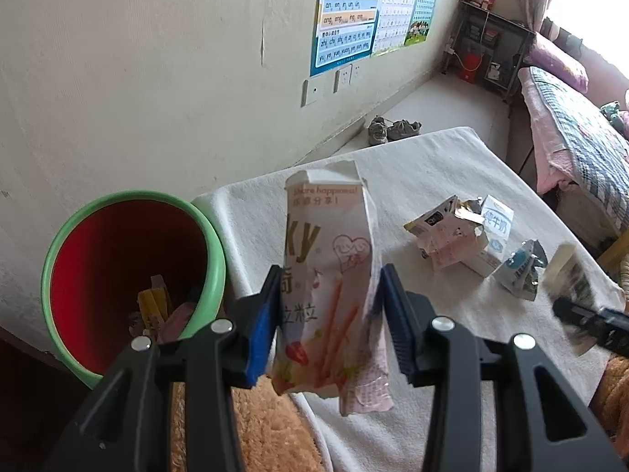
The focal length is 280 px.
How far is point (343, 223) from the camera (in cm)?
10.4
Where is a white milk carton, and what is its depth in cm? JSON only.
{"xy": [496, 234], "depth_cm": 31.4}
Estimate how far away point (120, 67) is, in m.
0.306
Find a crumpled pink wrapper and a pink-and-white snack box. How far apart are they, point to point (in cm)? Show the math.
Crumpled pink wrapper: pixel (443, 234), depth: about 29.5 cm
Pink-and-white snack box: pixel (329, 285), depth: about 9.6 cm
Offset across the image: about 12.4 cm
Depth offset = 29.5 - 9.6 = 19.9 cm
Straight-line distance = sqrt(offset across the image^2 + depth offset^2) = sqrt(12.4^2 + 19.9^2) = 23.4 cm
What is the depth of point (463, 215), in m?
0.283
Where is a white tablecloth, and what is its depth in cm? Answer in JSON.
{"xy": [427, 170], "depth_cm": 44.5}
